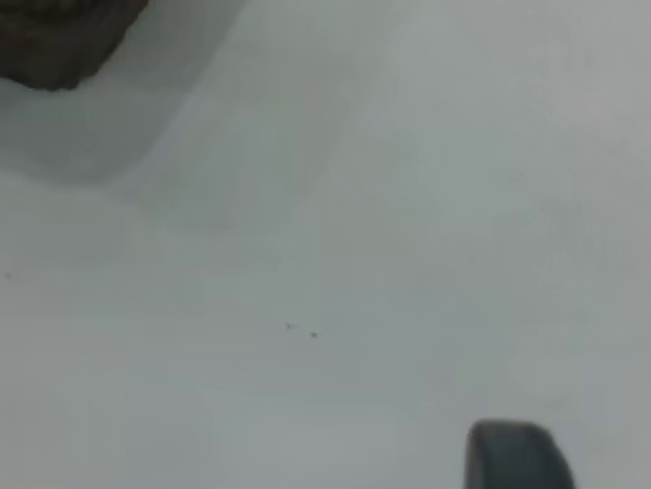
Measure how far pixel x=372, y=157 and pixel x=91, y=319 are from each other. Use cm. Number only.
13.0
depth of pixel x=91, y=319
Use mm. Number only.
458
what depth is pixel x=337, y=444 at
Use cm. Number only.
44.7
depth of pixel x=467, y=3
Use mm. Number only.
543
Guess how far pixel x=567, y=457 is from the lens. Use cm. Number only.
45.4
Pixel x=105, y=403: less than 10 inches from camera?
no
